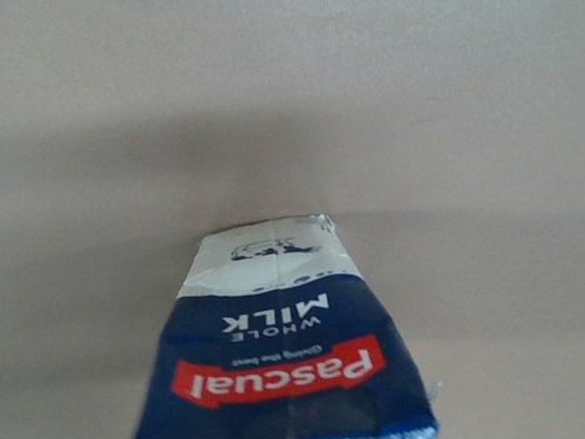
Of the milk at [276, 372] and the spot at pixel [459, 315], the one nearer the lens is the milk at [276, 372].
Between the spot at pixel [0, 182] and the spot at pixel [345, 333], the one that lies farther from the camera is the spot at pixel [0, 182].
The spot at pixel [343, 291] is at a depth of eighteen centimetres.
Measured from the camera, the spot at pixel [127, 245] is twenty-nine centimetres away.
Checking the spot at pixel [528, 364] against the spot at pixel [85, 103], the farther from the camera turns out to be the spot at pixel [528, 364].
